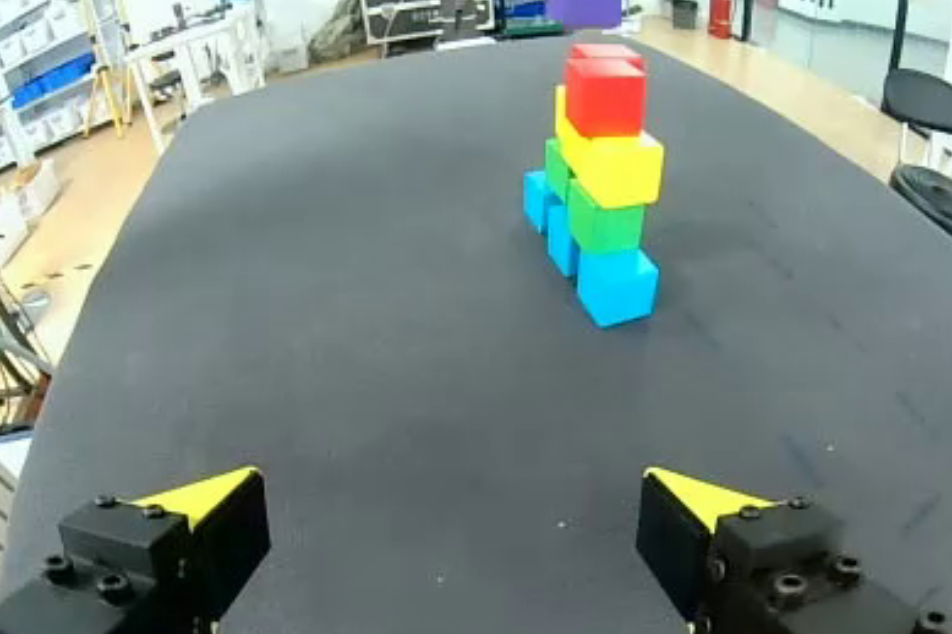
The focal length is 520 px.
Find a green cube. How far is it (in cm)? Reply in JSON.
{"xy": [605, 228], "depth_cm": 24.0}
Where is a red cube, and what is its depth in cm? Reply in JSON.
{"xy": [605, 91], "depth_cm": 21.1}
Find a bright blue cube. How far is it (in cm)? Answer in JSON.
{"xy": [539, 192], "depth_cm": 31.2}
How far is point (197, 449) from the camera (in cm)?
21.3
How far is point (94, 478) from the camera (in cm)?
19.7
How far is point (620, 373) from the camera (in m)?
0.232
